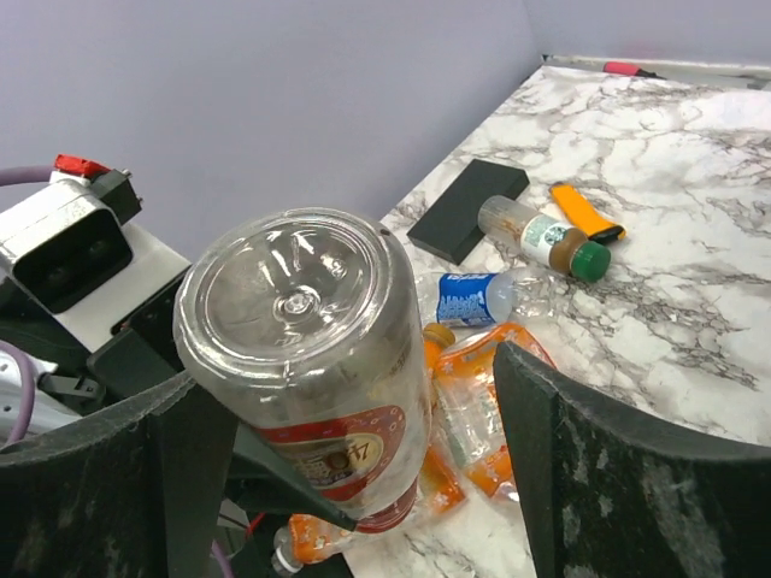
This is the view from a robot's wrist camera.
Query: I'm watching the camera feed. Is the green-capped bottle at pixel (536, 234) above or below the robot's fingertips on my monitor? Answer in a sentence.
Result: The green-capped bottle at pixel (536, 234) appears above the robot's fingertips in the picture.
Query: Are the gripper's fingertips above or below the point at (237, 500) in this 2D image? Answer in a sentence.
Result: The gripper's fingertips appear above the point at (237, 500) in the 2D image.
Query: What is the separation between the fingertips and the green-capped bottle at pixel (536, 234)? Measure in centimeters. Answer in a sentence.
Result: The green-capped bottle at pixel (536, 234) is located 42.5 cm from the end effector's fingertips.
